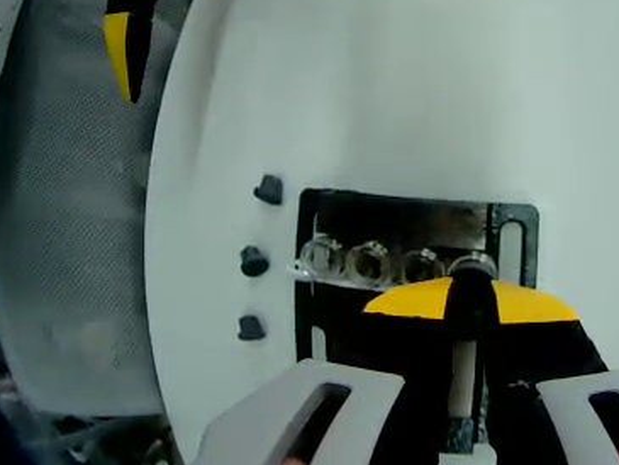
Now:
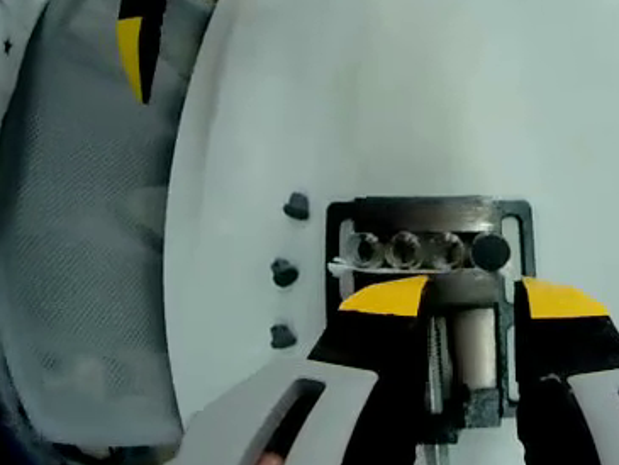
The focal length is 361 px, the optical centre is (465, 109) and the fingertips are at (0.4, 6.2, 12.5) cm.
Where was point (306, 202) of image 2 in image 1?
[279, 187]
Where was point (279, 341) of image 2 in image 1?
[247, 333]
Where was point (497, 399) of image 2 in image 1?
[473, 422]
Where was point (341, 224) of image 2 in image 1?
[315, 215]
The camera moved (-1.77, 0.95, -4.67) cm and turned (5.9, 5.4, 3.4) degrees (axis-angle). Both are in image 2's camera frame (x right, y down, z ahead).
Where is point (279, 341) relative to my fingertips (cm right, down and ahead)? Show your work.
In image 1: (247, 333)
Lens distortion: too large to triangulate
Depth by eye ≈ 17.9 cm
Right of the camera ≈ -12.3 cm
Down from the camera ≈ 15.3 cm
Offset = (right, down, depth) − fingertips = (-12.3, 15.3, 17.9) − (0.4, 6.2, 12.5) = (-12.7, 9.1, 5.4) cm
Between the fingers? no
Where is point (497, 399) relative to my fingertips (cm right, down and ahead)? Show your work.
In image 1: (473, 422)
Lens distortion: too large to triangulate
Depth by eye ≈ 16.5 cm
Right of the camera ≈ 2.0 cm
Down from the camera ≈ 17.5 cm
Offset = (right, down, depth) − fingertips = (2.0, 17.5, 16.5) − (0.4, 6.2, 12.5) = (1.6, 11.3, 4.0) cm
Between the fingers? no
